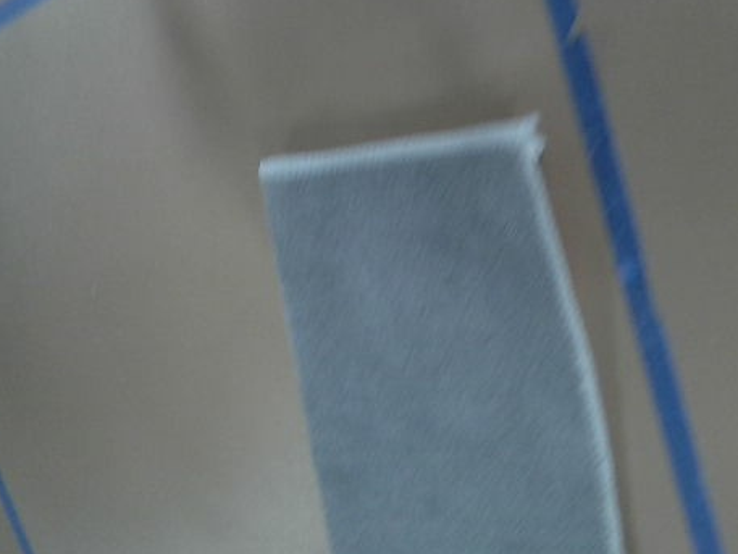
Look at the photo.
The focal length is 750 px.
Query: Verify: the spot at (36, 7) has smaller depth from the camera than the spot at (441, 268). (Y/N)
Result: N.
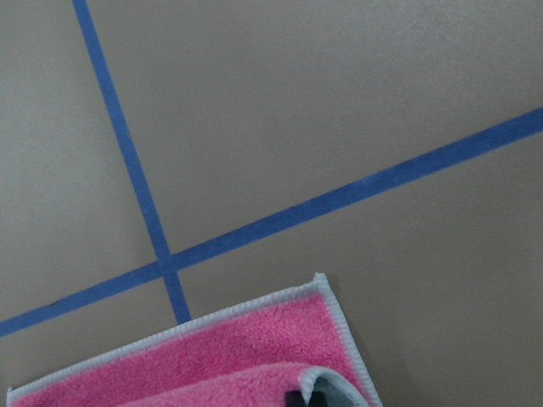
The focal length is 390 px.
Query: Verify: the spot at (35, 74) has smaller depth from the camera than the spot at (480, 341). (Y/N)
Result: N.
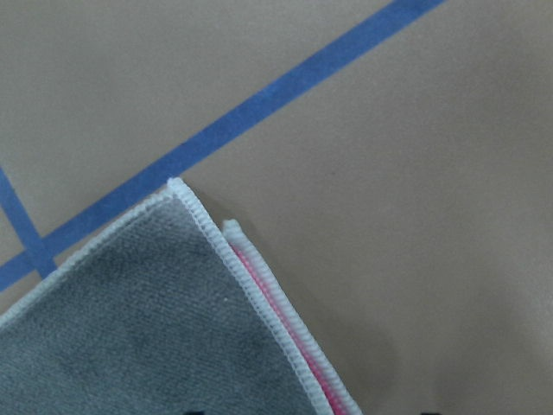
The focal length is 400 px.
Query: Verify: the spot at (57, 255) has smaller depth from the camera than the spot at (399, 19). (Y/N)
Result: N.
